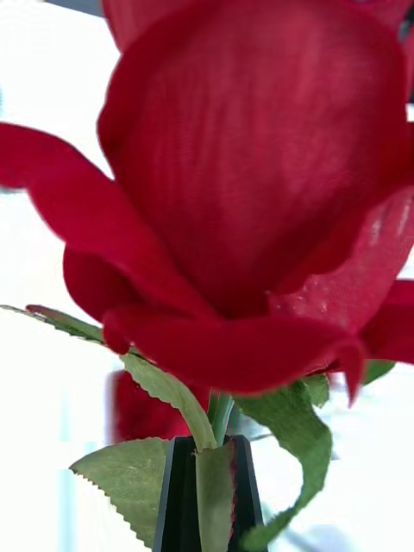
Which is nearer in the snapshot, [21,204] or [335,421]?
[21,204]

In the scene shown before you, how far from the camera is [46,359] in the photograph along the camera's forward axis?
0.868ft

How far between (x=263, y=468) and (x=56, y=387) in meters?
0.221

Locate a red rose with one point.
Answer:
(259, 172)

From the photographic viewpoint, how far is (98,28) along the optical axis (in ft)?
0.903

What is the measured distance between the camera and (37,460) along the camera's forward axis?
0.264 m

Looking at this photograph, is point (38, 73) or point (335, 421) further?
point (335, 421)

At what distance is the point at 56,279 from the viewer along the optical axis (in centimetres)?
26.6

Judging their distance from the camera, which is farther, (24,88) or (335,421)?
(335,421)

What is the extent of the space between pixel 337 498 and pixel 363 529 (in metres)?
0.039

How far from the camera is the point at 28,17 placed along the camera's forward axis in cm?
25.5

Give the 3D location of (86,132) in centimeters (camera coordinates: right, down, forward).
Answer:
(-9.4, -11.7, 27.3)

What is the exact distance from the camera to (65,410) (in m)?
0.271

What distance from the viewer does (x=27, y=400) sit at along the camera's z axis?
10.24 inches

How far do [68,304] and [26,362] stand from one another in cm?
5.4

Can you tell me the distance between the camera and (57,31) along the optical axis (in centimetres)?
26.3

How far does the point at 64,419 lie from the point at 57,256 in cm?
13.1

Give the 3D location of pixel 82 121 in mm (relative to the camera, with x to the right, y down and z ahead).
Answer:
(-97, -126, 271)
